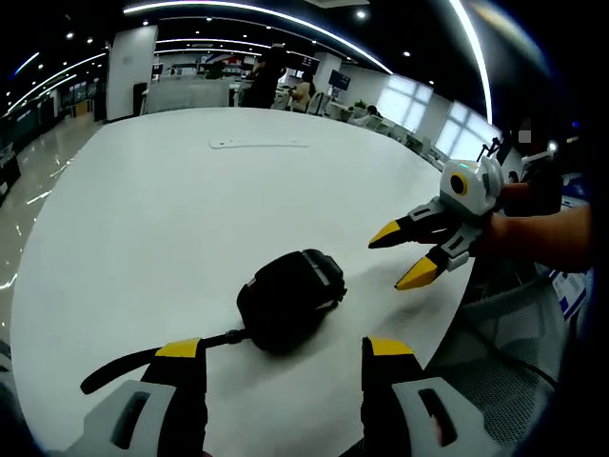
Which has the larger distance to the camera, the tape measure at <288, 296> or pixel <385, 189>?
pixel <385, 189>

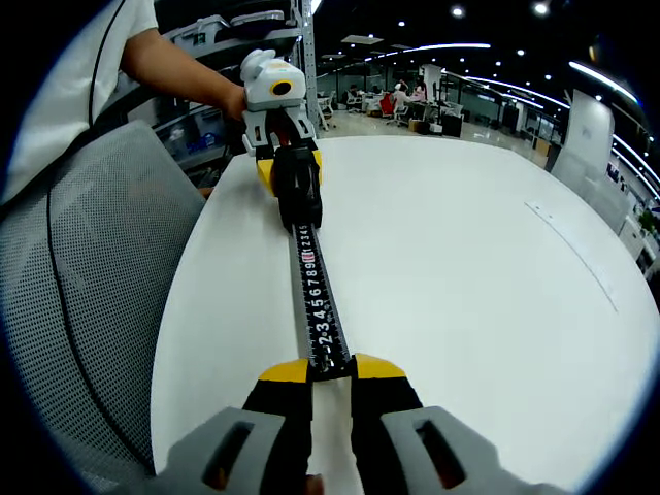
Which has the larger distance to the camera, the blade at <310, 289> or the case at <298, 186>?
case

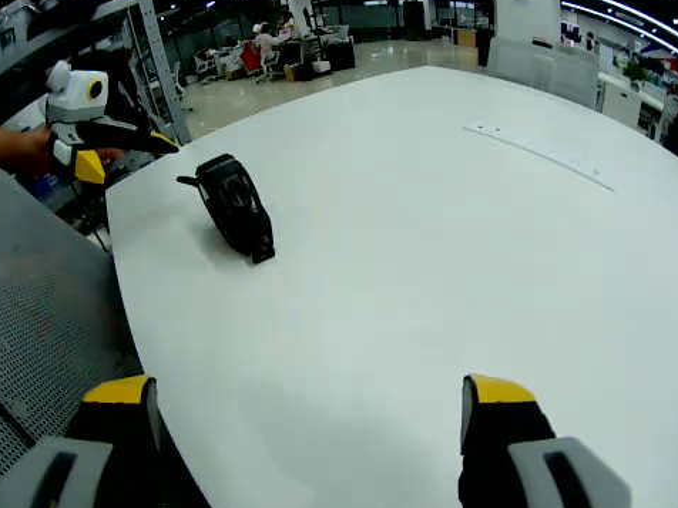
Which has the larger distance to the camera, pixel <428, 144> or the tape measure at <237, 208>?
pixel <428, 144>

